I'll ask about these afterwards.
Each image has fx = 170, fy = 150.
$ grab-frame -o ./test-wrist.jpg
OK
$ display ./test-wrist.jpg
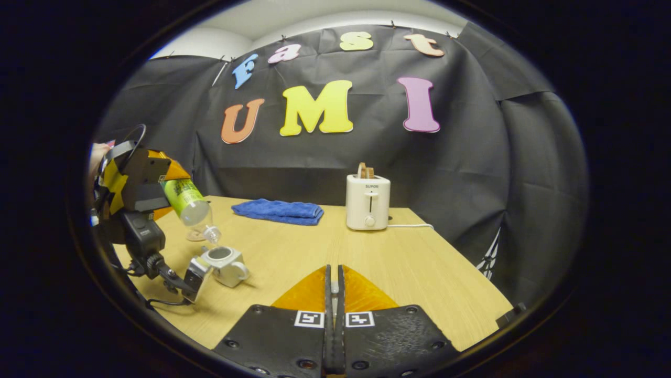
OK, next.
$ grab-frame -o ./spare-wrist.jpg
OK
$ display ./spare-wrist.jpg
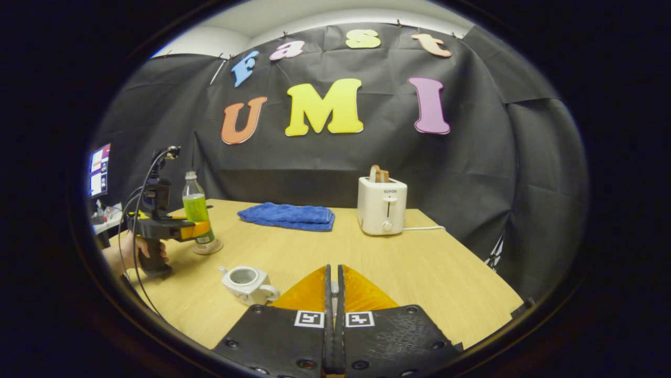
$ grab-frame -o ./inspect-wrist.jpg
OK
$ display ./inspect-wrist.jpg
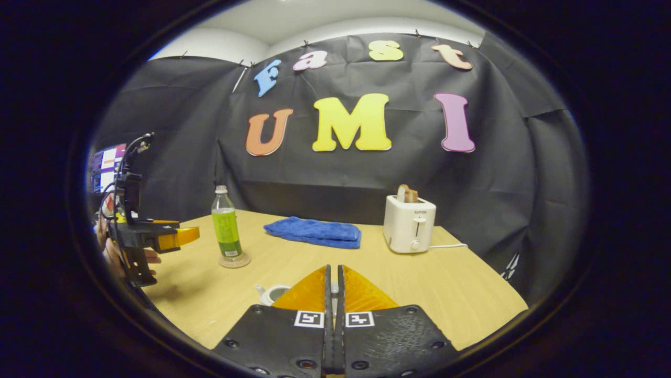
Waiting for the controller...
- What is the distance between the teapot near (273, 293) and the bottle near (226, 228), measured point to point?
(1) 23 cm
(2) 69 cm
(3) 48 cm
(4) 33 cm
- (1) 23 cm
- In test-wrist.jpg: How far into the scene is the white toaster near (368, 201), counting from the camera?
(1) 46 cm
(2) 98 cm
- (1) 46 cm
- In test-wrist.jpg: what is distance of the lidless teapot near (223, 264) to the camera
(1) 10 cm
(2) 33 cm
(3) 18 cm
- (3) 18 cm
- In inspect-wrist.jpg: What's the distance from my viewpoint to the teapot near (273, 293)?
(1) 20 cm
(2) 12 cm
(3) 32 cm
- (1) 20 cm
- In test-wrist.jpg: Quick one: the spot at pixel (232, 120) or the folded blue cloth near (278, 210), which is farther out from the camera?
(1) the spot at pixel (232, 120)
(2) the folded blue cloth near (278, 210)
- (1) the spot at pixel (232, 120)
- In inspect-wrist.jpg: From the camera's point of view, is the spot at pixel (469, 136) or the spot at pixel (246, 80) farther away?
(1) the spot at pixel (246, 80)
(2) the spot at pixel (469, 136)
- (1) the spot at pixel (246, 80)
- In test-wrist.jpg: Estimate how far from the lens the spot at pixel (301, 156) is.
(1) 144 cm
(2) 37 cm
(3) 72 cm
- (3) 72 cm
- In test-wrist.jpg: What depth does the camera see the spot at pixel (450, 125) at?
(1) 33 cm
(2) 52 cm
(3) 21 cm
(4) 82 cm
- (2) 52 cm
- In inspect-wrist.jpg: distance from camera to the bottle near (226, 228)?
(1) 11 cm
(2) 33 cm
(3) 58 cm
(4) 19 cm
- (2) 33 cm
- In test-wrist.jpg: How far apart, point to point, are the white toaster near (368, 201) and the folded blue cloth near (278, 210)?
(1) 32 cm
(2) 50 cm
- (1) 32 cm
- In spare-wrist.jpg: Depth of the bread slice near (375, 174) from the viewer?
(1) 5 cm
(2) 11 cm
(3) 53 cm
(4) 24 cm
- (3) 53 cm
